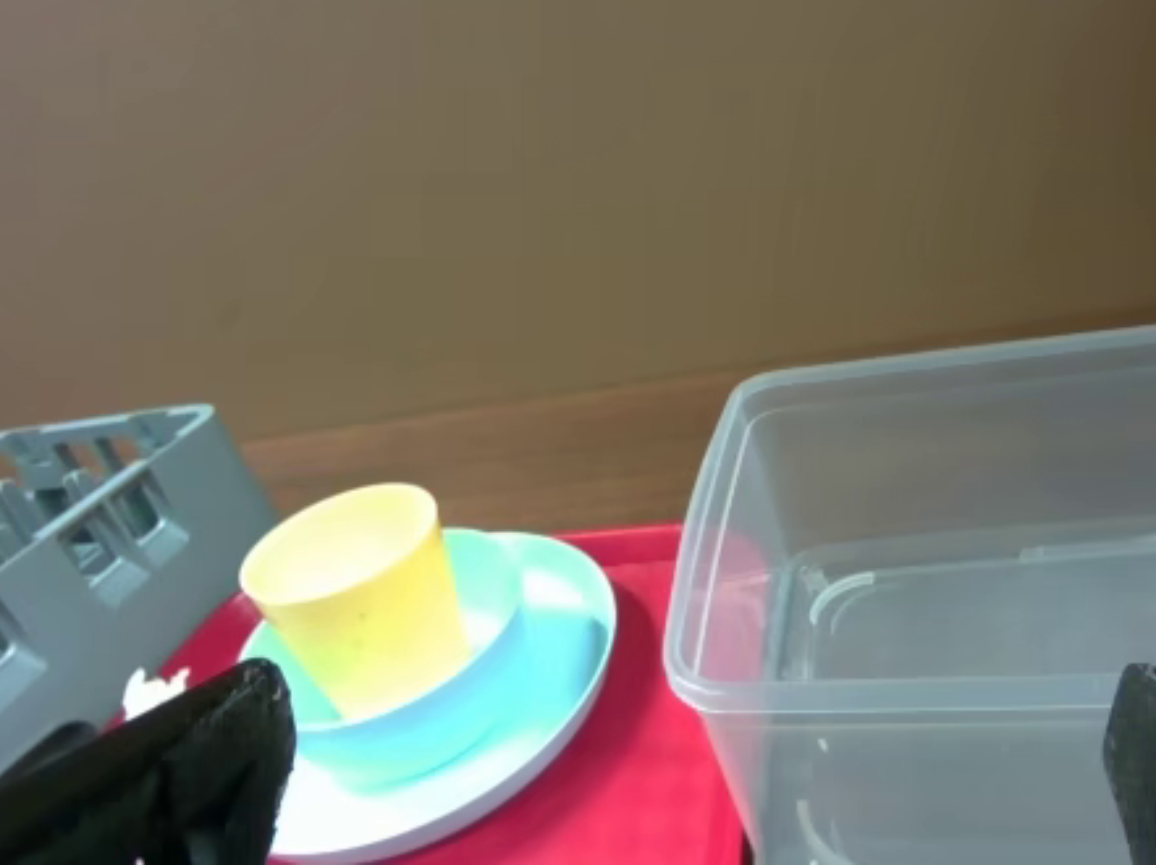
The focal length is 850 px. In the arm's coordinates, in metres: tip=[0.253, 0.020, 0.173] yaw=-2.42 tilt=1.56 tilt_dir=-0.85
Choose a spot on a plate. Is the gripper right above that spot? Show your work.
Plate: pixel (344, 824)
Spot straight below the gripper: below the image
Offset right in the image ≈ -0.166 m
Offset up in the image ≈ 0.137 m
Image right, in the arm's axes = (cos(yaw), sin(yaw)) = (cos(-2.42), sin(-2.42)) = (-0.751, -0.661)
Image up, in the arm's axes = (-sin(yaw), cos(yaw)) = (0.661, -0.751)
Move = offset right × image right + offset up × image up = -0.166 × (-0.751, -0.661) + 0.137 × (0.661, -0.751) = (0.215, 0.007) m
Target = tip + move = (0.253, 0.020) + (0.215, 0.007) = (0.468, 0.027) m
Distance to move = √(0.215² + 0.007²) = 0.215 m
Lined up (within 0.02 m)? 0.215 ≥ 0.02, so no
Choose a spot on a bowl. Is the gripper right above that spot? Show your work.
Bowl: pixel (378, 748)
Spot straight below the gripper: below the image
Offset right in the image ≈ -0.146 m
Offset up in the image ≈ 0.146 m
Image right, in the arm's axes = (cos(yaw), sin(yaw)) = (cos(-2.42), sin(-2.42)) = (-0.751, -0.661)
Image up, in the arm's axes = (-sin(yaw), cos(yaw)) = (0.661, -0.751)
Move = offset right × image right + offset up × image up = -0.146 × (-0.751, -0.661) + 0.146 × (0.661, -0.751) = (0.206, -0.013) m
Target = tip + move = (0.253, 0.020) + (0.206, -0.013) = (0.459, 0.007) m
Distance to move = √(0.206² + (-0.013)²) = 0.206 m
Lined up (within 0.02 m)? 0.206 ≥ 0.02, so no
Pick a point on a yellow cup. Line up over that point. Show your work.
Yellow cup: pixel (349, 585)
Spot straight below the gripper: below the image
Offset right in the image ≈ -0.144 m
Offset up in the image ≈ 0.168 m
Image right, in the arm's axes = (cos(yaw), sin(yaw)) = (cos(-2.42), sin(-2.42)) = (-0.751, -0.661)
Image up, in the arm's axes = (-sin(yaw), cos(yaw)) = (0.661, -0.751)
Move = offset right × image right + offset up × image up = -0.144 × (-0.751, -0.661) + 0.168 × (0.661, -0.751) = (0.219, -0.031) m
Target = tip + move = (0.253, 0.020) + (0.219, -0.031) = (0.472, -0.011) m
Distance to move = √(0.219² + (-0.031)²) = 0.221 m
Lined up already (within 0.02 m)? 0.221 ≥ 0.02, so no
